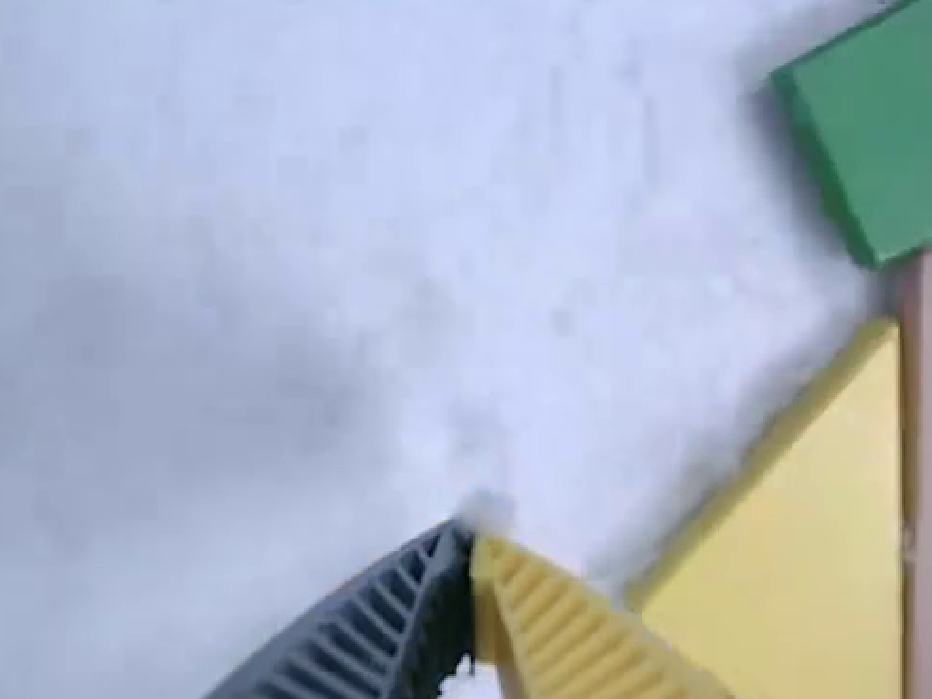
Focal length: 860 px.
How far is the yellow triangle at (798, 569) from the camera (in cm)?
15.2
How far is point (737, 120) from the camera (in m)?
0.144
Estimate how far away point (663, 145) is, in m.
0.145
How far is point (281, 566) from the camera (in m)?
0.158
